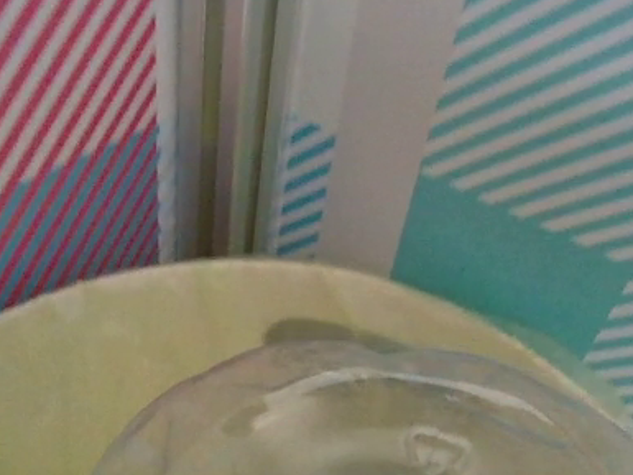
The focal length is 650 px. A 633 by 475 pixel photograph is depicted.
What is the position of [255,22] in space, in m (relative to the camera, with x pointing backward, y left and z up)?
(-0.235, 0.021, 0.076)

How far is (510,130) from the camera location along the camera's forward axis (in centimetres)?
22.4

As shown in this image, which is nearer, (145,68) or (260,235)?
(145,68)

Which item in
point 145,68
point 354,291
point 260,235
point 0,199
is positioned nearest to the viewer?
point 0,199

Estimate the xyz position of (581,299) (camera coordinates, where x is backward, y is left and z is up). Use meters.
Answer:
(-0.237, -0.100, -0.024)

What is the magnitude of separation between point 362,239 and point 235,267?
0.060m

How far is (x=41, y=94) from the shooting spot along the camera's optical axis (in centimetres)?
20.5

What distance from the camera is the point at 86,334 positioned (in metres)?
0.235

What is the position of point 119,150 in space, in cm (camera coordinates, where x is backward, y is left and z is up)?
(-24.6, 7.3, 3.2)

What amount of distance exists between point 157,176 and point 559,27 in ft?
0.537

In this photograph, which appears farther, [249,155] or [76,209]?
[249,155]

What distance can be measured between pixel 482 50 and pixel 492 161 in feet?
0.131

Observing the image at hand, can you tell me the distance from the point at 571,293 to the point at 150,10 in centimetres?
18.2

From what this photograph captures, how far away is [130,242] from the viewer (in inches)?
10.87

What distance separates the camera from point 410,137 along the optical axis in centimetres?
24.7

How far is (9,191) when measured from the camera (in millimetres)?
211

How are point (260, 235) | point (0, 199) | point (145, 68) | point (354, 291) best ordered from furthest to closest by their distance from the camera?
1. point (260, 235)
2. point (354, 291)
3. point (145, 68)
4. point (0, 199)

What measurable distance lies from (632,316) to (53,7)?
217mm

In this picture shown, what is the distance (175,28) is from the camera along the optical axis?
0.239m

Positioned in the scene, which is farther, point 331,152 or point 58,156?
point 331,152

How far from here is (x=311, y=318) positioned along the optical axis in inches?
10.48

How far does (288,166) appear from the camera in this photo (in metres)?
0.286
